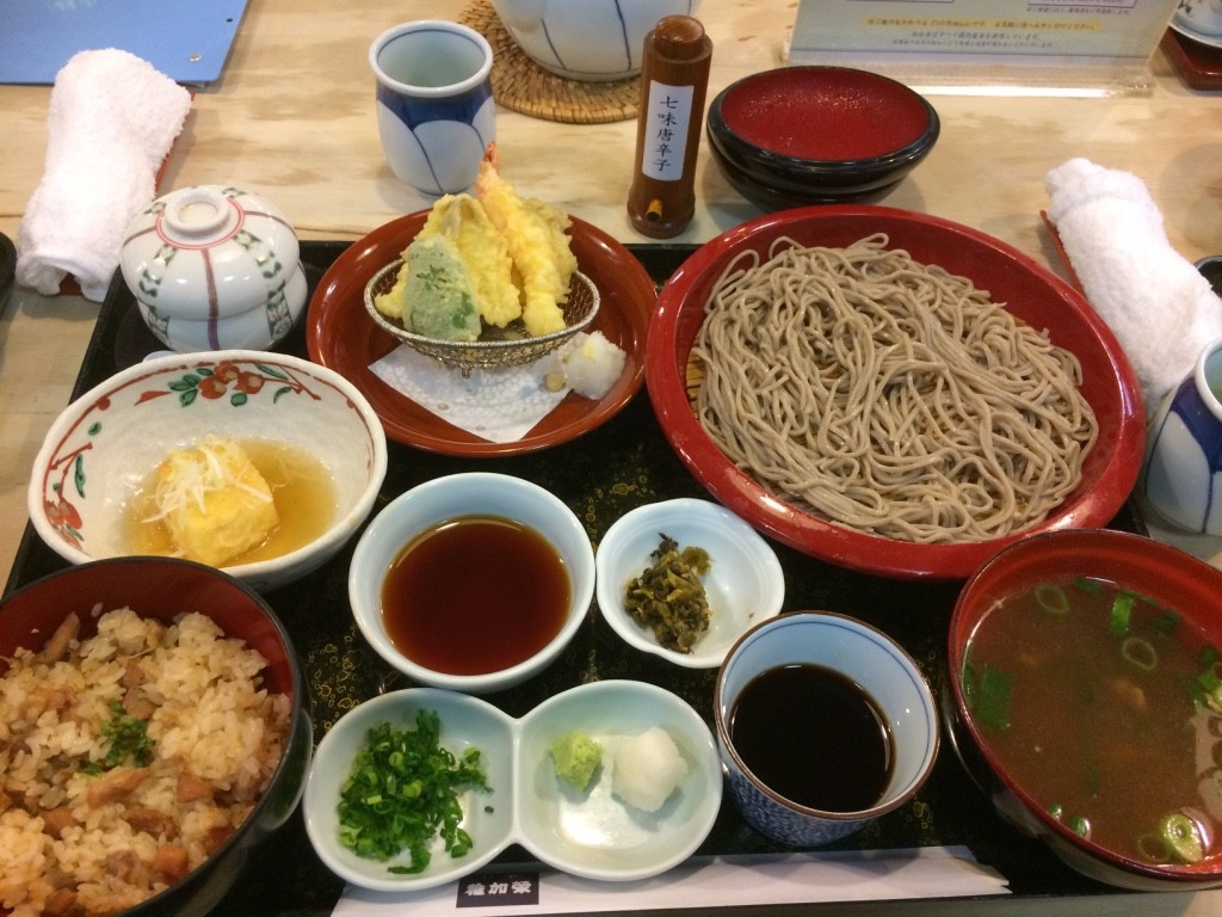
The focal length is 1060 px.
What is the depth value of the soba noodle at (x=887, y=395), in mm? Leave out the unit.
509

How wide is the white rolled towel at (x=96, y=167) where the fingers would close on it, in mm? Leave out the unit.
61

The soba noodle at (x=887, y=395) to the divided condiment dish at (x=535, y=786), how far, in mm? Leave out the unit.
249

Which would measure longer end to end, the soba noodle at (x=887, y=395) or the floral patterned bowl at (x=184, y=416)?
soba noodle

